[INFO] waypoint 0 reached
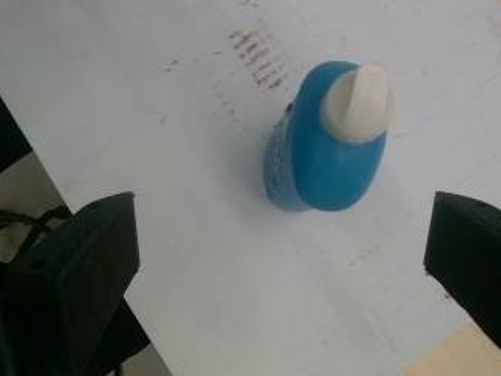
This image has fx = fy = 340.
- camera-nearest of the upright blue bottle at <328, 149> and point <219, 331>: The upright blue bottle at <328, 149>
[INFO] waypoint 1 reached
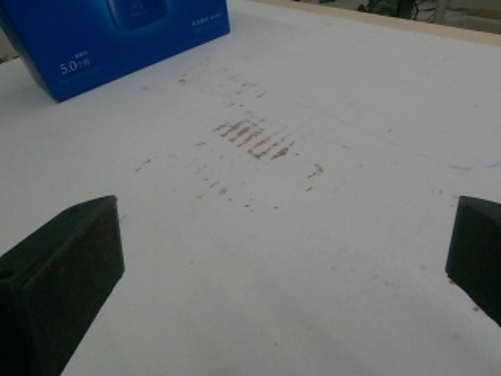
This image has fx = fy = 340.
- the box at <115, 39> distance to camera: 47.1cm
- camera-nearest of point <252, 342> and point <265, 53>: Point <252, 342>
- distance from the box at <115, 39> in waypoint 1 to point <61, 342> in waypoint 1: 48.9cm
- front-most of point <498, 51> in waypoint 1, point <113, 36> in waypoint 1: Point <498, 51> in waypoint 1
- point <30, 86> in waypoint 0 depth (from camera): 34.8cm
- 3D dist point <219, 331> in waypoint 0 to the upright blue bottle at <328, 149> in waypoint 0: 25.6cm
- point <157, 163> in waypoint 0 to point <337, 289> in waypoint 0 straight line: 22.6cm
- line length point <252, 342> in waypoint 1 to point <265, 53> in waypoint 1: 41.6cm
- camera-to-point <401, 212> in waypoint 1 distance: 25.4cm
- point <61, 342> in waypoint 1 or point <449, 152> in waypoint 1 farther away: Point <449, 152> in waypoint 1
